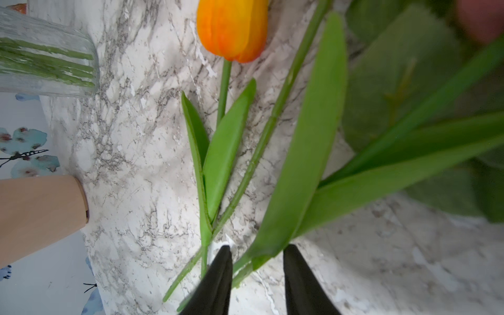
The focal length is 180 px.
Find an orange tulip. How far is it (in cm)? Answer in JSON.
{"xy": [231, 22], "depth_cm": 7.8}
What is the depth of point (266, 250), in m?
0.100
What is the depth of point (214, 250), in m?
0.154
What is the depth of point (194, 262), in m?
0.167
